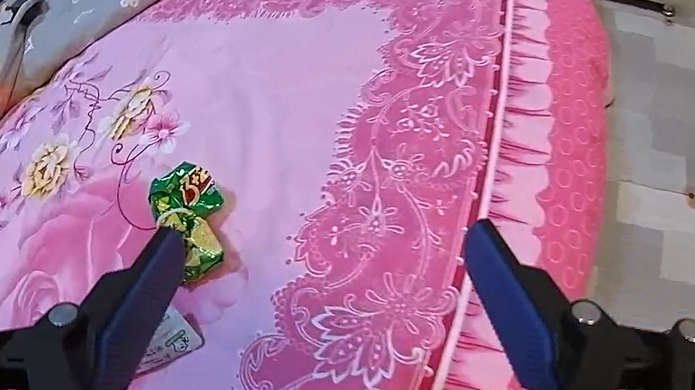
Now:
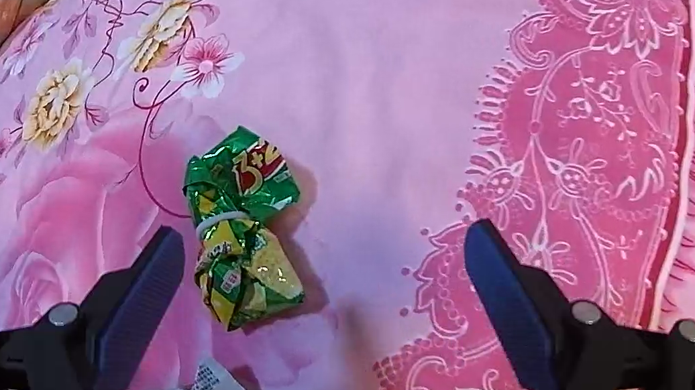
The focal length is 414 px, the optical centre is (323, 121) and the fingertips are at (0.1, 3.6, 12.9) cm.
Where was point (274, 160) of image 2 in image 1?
[206, 179]
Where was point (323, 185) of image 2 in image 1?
[240, 197]
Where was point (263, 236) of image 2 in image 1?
[198, 220]
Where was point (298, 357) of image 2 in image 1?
[223, 301]
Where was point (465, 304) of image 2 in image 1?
[329, 254]
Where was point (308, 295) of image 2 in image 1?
[228, 258]
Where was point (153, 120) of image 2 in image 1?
[126, 171]
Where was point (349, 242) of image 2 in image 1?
[255, 227]
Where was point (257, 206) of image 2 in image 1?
[196, 209]
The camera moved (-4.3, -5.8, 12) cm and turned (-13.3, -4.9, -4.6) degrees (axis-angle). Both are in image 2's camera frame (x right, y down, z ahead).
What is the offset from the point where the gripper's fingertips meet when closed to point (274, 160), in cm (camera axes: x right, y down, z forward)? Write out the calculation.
In image 1: (206, 179)
Lens distortion: small
Without the rotation = (206, 179) rotated by (13.3, 4.9, 4.6) degrees = (243, 74)
Shift in y = 74 - 160 = -86 px
Pixels from centre = 74 - 121 = -47 px
Depth = (focal length * move down - pixels from centre * move ahead) / shift = (414 * (-5.8) - (-47) * 12) / (-86) = (-2401.2 - (-564)) / (-86) = -1837.2 / (-86) = 21.4 cm
Right of the camera = (x - centre x) * depth / focal length = (274 - 323) * 21.4 / 414 = -2.5 cm
Down from the camera = (y - centre y) * depth / focal length = (160 - 121) * 21.4 / 414 = 2.0 cm
From the fingertips = (right, down, depth) - fingertips = (-2.5, 2.0, 21.4) - (0.1, 3.6, 12.9) = (-2.6, -1.6, 8.5) cm
Between the fingers? no
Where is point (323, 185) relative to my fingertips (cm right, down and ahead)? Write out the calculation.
In image 1: (240, 197)
Lens distortion: small
Without the rotation = (240, 197) rotated by (13.3, 4.9, 4.6) degrees = (275, 94)
Shift in y = 94 - 185 = -91 px
Pixels from centre = 94 - 121 = -27 px
Depth = (focal length * move down - pixels from centre * move ahead) / shift = (414 * (-5.8) - (-27) * 12) / (-91) = (-2401.2 - (-324)) / (-91) = -2077.2 / (-91) = 22.8 cm
Right of the camera = (x - centre x) * depth / focal length = (323 - 323) * 22.8 / 414 = 0.0 cm
Down from the camera = (y - centre y) * depth / focal length = (185 - 121) * 22.8 / 414 = 3.5 cm
From the fingertips = (right, down, depth) - fingertips = (0.0, 3.5, 22.8) - (0.1, 3.6, 12.9) = (-0.1, -0.1, 9.9) cm
Between the fingers? no
